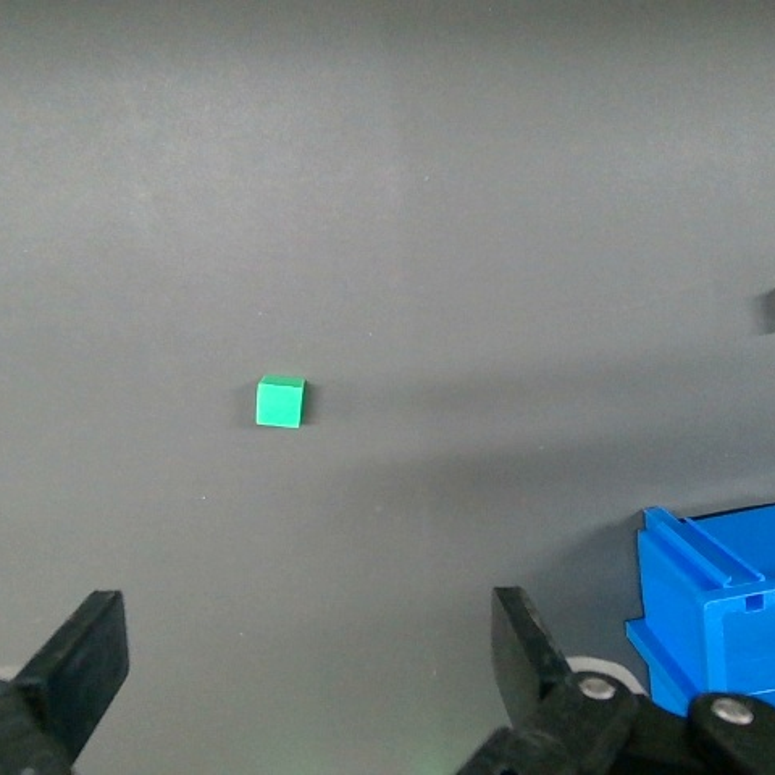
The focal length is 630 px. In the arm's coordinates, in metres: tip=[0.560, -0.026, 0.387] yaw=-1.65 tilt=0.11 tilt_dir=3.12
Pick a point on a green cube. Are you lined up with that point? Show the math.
Green cube: pixel (278, 394)
Going straight down, the gripper lands at: (335, 377)
Gap right in the image ≈ -0.048 m
Gap up in the image ≈ -0.011 m
Image right, in the arm's axes = (cos(yaw), sin(yaw)) = (cos(-1.65), sin(-1.65)) = (-0.079, -0.997)
Image up, in the arm's axes = (-sin(yaw), cos(yaw)) = (0.997, -0.079)
Move = gap right · image right + gap up · image up = -0.048 · (-0.079, -0.997) + (-0.011) · (0.997, -0.079) = (-0.007, 0.049) m
Target = tip + move = (0.560, -0.026) + (-0.007, 0.049) = (0.553, 0.023) m
Distance to move = √((-0.007)² + 0.049²) = 0.049 m
Lined up (within 0.02 m)? 0.049 ≥ 0.02, so no
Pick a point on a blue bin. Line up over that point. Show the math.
Blue bin: pixel (753, 590)
Going straight down, the gripper lands at: (335, 377)
Gap right in the image ≈ 0.298 m
Gap up in the image ≈ -0.136 m
Image right, in the arm's axes = (cos(yaw), sin(yaw)) = (cos(-1.65), sin(-1.65)) = (-0.079, -0.997)
Image up, in the arm's axes = (-sin(yaw), cos(yaw)) = (0.997, -0.079)
Move = gap right · image right + gap up · image up = 0.298 · (-0.079, -0.997) + (-0.136) · (0.997, -0.079) = (-0.159, -0.286) m
Target = tip + move = (0.560, -0.026) + (-0.159, -0.286) = (0.401, -0.312) m
Distance to move = √((-0.159)² + (-0.286)²) = 0.327 m
Already lined up (within 0.02 m)? 0.327 ≥ 0.02, so no
